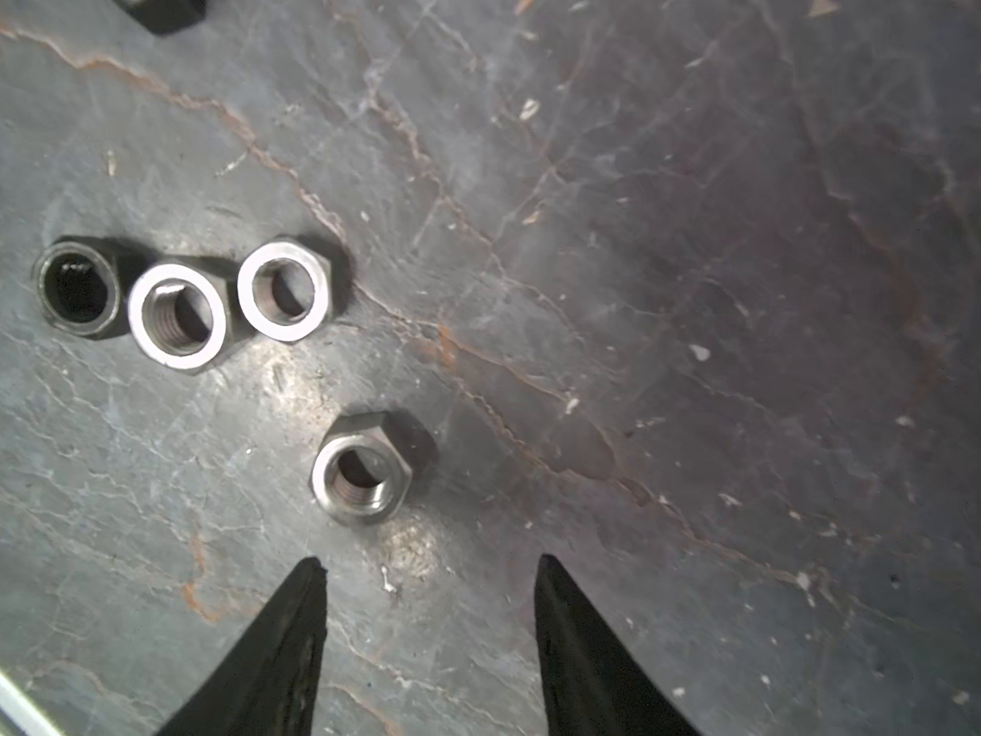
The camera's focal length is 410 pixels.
With x set to the grey nut at pixel (188, 325)'s center column, would img[:, :x] contain the silver nut at pixel (363, 471)'s center? -> no
An instruction says 'move ___ from the grey nut at pixel (188, 325) to reach the silver nut at pixel (363, 471)' in the camera's view. Which word would make it wrong, left or right? -> left
Ranked by vertical place in the image, with rank 1 nearest the top edge, which of the grey nut at pixel (188, 325) or the silver nut at pixel (363, 471) has the lower-numbered rank? -> the grey nut
